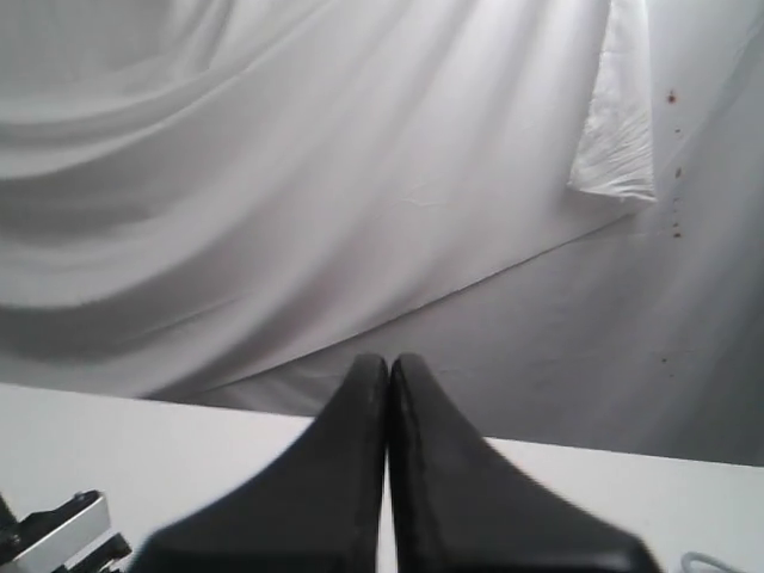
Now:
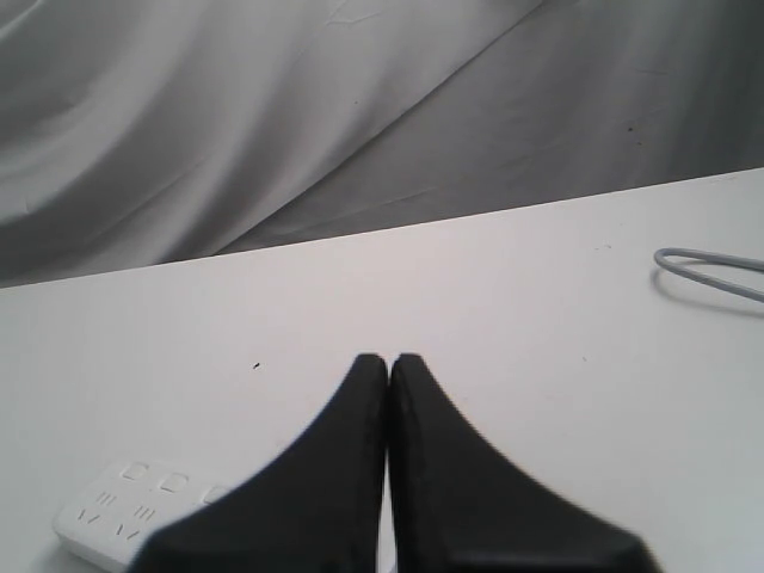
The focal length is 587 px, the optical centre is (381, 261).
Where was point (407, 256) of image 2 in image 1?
hidden
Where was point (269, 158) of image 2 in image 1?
[314, 303]
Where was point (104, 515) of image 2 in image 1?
out of view
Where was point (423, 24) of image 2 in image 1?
[483, 223]
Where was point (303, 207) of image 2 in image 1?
[334, 355]
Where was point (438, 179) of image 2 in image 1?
[469, 361]
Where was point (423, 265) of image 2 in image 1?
hidden
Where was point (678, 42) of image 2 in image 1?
[720, 293]
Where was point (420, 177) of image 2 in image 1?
[453, 355]
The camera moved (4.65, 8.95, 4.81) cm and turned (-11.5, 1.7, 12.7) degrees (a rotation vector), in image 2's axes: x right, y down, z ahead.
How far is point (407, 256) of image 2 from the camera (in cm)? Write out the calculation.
Same point in image 1: hidden, so can't triangulate
Estimated depth ≈ 66.2 cm
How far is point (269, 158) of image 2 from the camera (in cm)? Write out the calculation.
Same point in image 1: (314, 303)
Lens distortion: small
Without the rotation = (314, 303) rotated by (11.5, -1.7, -12.7) degrees = (294, 201)
Disparity in y = 201 - 158 = 43 px
Pixels from centre = 201 - 261 = -60 px
Depth = (focal length * move down - pixels from centre * move ahead) / disparity = (587 * 8.95 - (-60) * 4.81) / 43 = (5253.65 - (-288.6)) / 43 = 5542.25 / 43 = 128.9 cm
